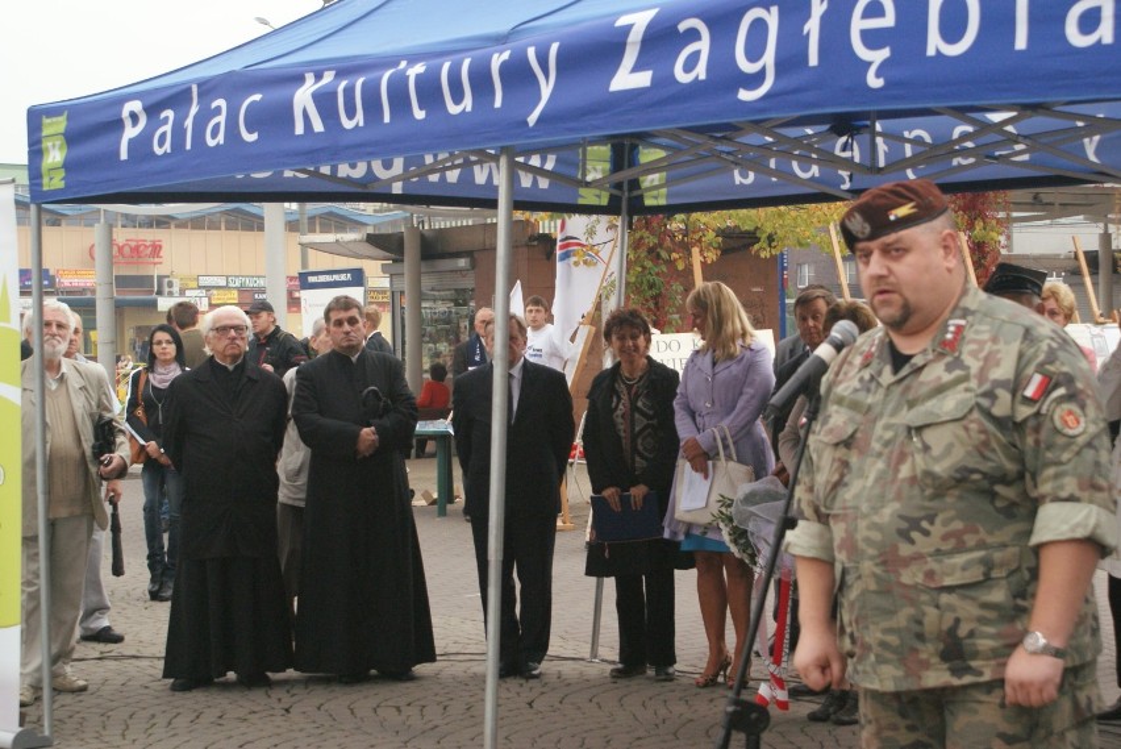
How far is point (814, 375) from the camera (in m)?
3.838
